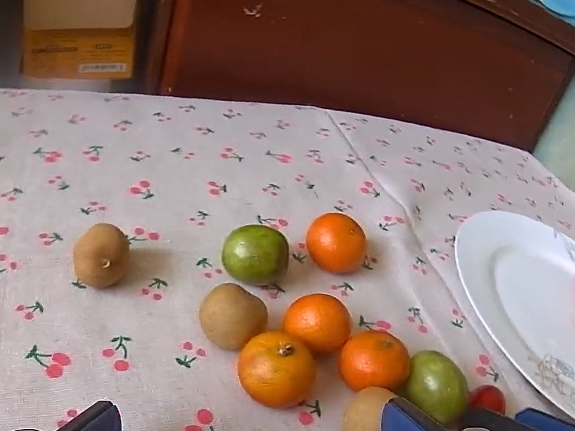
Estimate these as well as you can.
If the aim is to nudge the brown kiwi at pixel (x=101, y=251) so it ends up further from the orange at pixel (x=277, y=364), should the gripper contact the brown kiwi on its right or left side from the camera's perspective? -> right
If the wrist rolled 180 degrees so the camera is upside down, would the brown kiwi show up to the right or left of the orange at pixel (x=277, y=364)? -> right
